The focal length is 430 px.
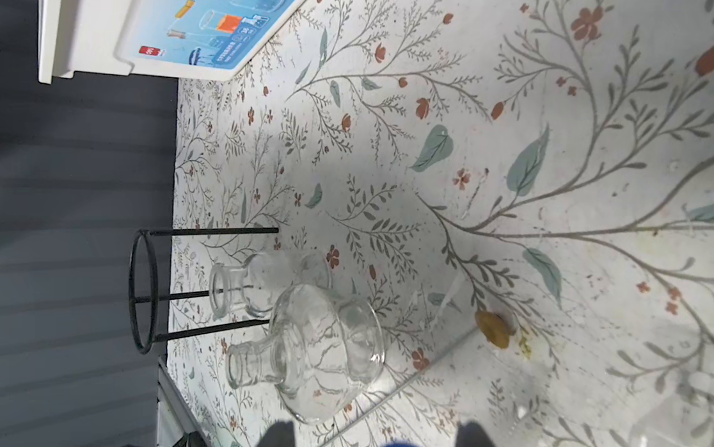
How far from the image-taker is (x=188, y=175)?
624 mm

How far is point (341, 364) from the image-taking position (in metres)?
0.272

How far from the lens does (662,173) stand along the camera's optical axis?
0.150 m

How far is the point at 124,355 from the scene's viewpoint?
0.737 meters

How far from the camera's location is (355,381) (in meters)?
0.280

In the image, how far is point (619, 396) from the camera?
16.5cm

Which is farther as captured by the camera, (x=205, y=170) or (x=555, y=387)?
(x=205, y=170)

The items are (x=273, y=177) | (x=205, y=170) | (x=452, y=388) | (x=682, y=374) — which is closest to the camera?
(x=682, y=374)

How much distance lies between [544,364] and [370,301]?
125 mm

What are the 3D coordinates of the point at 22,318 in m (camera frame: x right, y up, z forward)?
(-0.481, -0.127, 0.650)

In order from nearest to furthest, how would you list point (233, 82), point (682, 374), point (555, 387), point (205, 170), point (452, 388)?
point (682, 374)
point (555, 387)
point (452, 388)
point (233, 82)
point (205, 170)

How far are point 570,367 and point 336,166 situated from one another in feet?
0.653

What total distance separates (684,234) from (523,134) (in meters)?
0.075

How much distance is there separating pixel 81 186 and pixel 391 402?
0.601m

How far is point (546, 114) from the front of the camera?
0.608 feet

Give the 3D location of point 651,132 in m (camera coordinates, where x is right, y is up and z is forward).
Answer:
(0.108, 0.031, 0.152)

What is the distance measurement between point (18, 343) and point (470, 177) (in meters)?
0.719

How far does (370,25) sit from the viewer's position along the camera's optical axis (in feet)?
0.933

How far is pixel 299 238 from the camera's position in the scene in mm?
365

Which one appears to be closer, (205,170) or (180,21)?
(180,21)

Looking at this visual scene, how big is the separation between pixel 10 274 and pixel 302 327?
1.908ft

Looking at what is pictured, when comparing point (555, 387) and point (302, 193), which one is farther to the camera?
point (302, 193)

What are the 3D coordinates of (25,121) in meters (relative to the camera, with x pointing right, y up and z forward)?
(-0.458, 0.134, 0.612)
